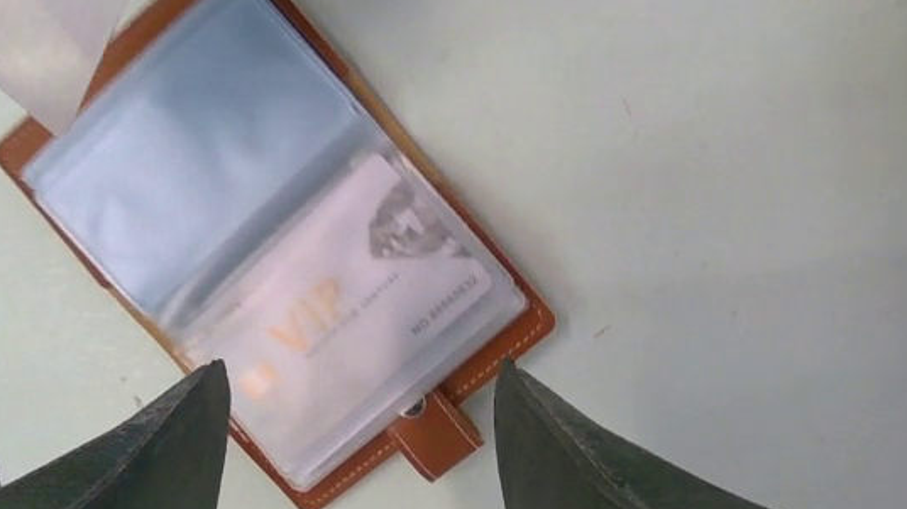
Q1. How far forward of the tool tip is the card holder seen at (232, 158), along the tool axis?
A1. 9.3 cm along the approach axis.

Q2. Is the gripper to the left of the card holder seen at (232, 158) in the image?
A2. no

